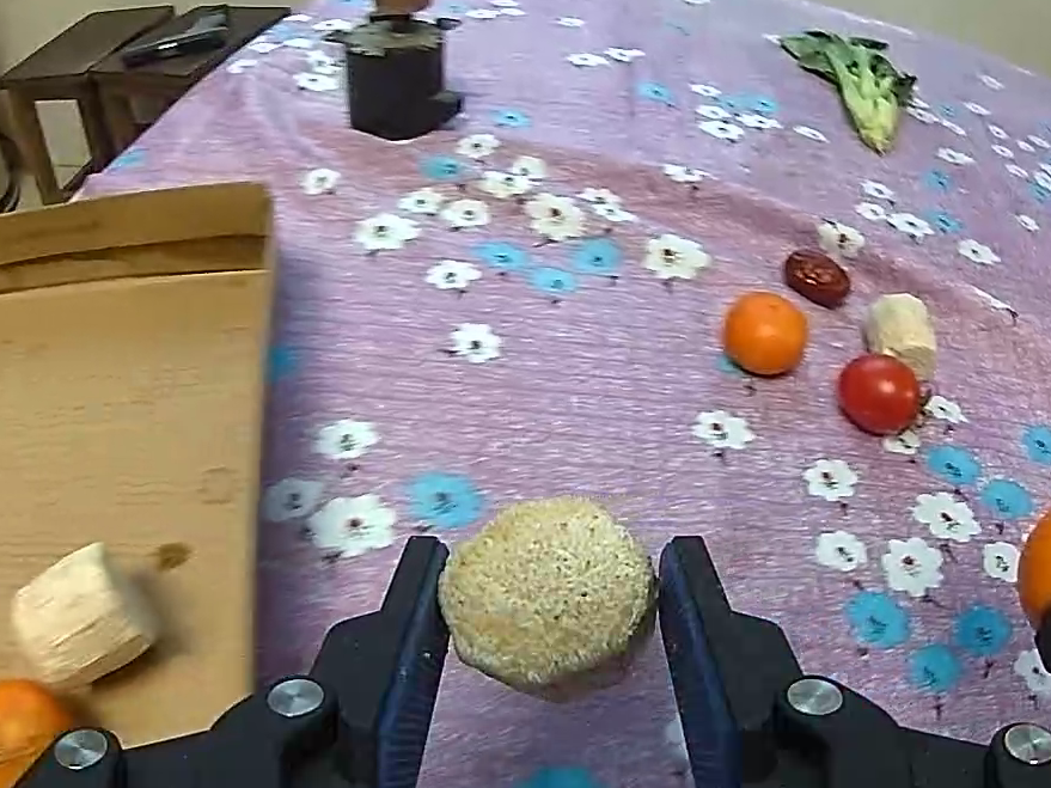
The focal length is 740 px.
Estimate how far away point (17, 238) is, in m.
0.25
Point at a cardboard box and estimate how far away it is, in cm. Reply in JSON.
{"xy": [40, 407], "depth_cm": 22.2}
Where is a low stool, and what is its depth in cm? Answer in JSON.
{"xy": [110, 61], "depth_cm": 111.6}
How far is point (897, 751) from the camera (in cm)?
6.6
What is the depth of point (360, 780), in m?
0.07
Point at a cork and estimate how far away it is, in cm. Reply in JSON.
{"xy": [548, 593], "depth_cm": 10.2}
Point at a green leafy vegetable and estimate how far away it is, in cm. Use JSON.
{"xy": [860, 90], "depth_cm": 45.9}
